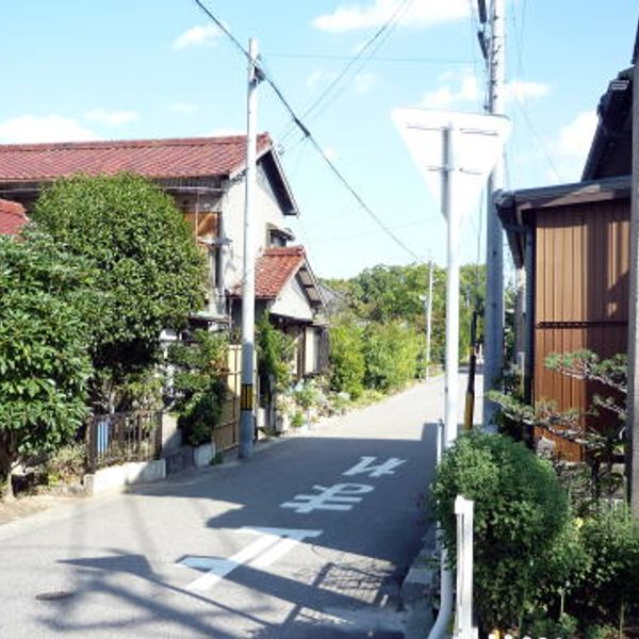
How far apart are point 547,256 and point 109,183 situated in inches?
316

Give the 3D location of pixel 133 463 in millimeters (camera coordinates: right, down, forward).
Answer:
(-2987, 2319, 13562)

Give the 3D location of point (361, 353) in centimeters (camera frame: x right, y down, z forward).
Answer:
(173, 138, 3478)

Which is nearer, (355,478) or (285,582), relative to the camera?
(285,582)

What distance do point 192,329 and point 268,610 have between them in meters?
11.4

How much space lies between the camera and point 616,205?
8.45m

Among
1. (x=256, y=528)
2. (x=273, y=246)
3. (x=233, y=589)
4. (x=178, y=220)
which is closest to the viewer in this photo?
(x=233, y=589)

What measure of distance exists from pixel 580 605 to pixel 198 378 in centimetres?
1082

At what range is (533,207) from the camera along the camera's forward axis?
8.77 m

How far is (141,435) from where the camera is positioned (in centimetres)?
1405

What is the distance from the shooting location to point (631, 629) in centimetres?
537

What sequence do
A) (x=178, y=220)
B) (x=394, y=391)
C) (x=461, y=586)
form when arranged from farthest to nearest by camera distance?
1. (x=394, y=391)
2. (x=178, y=220)
3. (x=461, y=586)

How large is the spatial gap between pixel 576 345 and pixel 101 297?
6939mm

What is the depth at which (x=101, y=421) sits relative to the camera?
12.8 m

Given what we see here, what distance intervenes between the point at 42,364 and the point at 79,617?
4.47 metres

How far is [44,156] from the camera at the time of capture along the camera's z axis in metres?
25.4

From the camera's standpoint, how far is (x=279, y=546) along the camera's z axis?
30.5 feet

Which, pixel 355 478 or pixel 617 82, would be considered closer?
pixel 617 82

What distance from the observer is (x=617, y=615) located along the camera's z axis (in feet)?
18.1

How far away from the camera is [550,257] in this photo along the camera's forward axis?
8.77 metres

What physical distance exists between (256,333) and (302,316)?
588cm

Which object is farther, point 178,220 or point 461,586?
point 178,220

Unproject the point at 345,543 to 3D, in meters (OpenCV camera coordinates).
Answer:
(0.30, 2.55, 9.59)
